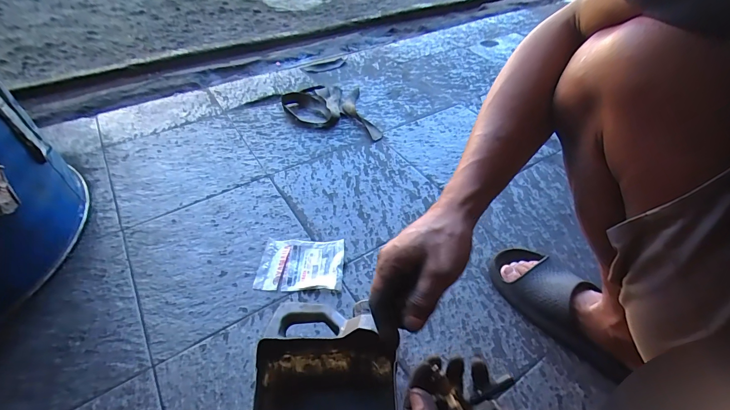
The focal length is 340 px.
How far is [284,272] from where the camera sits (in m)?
0.593

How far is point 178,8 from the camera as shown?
60.74 inches

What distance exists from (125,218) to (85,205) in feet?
0.296

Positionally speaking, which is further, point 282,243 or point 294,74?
point 294,74

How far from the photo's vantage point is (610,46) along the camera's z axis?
0.270m

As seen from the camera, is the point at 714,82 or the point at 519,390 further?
the point at 519,390

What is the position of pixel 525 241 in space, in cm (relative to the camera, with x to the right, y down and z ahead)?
(30.8, 7.0, 65.6)

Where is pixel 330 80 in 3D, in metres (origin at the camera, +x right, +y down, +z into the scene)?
(-0.106, -0.380, 1.045)

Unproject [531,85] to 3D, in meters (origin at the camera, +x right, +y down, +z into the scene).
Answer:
(0.165, -0.119, 0.339)

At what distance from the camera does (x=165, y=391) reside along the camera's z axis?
0.467 m

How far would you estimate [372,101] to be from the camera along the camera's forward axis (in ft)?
3.208

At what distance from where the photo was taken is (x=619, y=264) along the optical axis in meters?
0.333

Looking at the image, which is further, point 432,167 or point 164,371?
point 432,167

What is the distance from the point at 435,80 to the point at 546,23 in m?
0.747

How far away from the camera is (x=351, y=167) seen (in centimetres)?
78.9

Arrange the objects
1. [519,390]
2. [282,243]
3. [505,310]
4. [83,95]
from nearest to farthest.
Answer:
[519,390] < [505,310] < [282,243] < [83,95]

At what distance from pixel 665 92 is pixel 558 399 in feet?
1.362

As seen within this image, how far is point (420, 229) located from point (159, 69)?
1.228 meters

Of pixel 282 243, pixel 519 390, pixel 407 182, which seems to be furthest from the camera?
pixel 407 182

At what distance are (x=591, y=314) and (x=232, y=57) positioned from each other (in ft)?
4.194

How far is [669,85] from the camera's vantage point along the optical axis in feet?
0.816

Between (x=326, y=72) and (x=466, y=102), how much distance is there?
447 mm

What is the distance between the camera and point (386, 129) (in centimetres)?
88.5
